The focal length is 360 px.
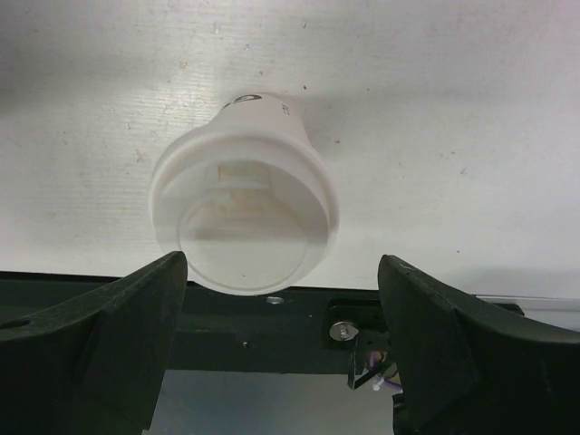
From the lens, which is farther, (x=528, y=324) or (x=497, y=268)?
(x=497, y=268)

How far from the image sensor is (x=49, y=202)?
288 millimetres

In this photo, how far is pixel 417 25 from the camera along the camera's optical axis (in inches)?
8.59

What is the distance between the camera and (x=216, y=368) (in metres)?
0.41

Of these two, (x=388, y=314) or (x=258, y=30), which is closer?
(x=388, y=314)

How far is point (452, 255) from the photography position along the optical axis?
0.32 metres

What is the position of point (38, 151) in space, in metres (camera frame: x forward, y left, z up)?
(0.264, 0.186, 0.048)

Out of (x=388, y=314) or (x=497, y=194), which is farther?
(x=497, y=194)

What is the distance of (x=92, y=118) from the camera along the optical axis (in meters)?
0.25

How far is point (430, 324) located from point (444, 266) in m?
0.26

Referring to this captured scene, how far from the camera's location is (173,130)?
0.835ft

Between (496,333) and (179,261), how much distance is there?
0.363 feet

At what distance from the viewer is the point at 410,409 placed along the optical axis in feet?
0.36

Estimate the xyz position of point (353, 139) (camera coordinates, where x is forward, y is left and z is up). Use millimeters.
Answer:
(259, -48, 56)

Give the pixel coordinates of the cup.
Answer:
(244, 212)

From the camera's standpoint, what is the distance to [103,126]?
0.25 meters

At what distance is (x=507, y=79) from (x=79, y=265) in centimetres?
37.6

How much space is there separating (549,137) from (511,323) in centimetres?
24.4
